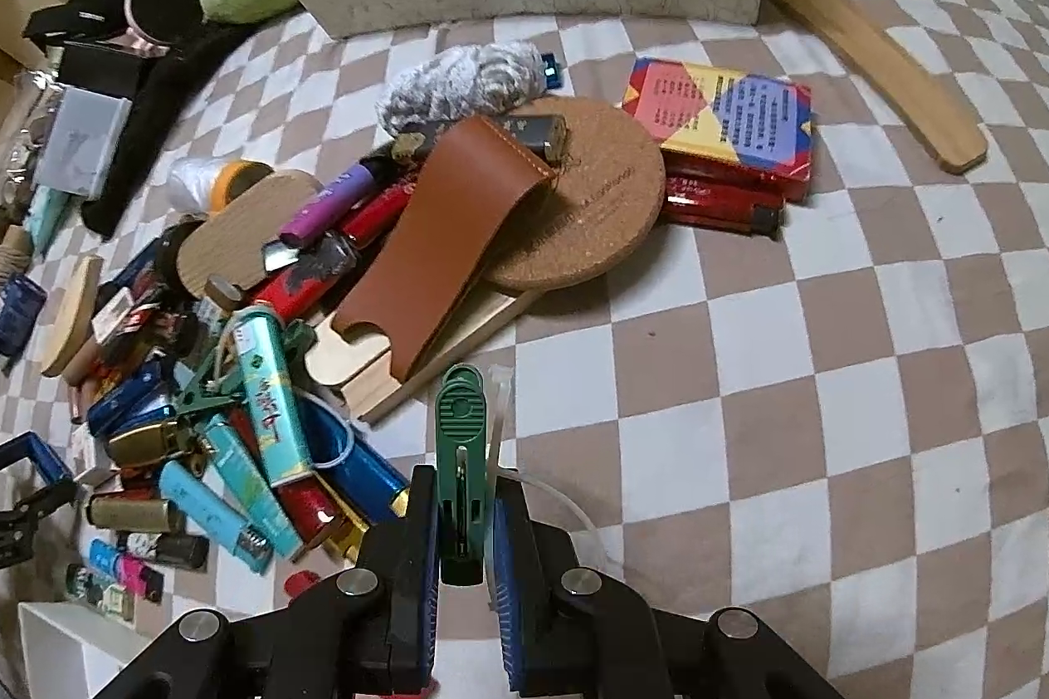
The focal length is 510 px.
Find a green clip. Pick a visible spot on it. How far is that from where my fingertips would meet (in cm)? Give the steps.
Where the fingertips would meet: at (470, 494), depth: about 12.9 cm
Green clip: at (461, 447), depth: about 11.4 cm
Forward = object depth - fingertip depth = 11.4 - 12.9 = -1.5 cm
Right of the fingertips: about -0.2 cm
Down from the fingertips: about -1.5 cm
Total distance = sqrt(forward^2 + right^2 + down^2) = sqrt((-1.5)^2 + (-0.2)^2 + (-1.5)^2) = 2.1 cm
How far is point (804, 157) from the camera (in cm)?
16.4
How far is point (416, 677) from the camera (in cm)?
6.5
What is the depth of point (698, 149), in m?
0.182
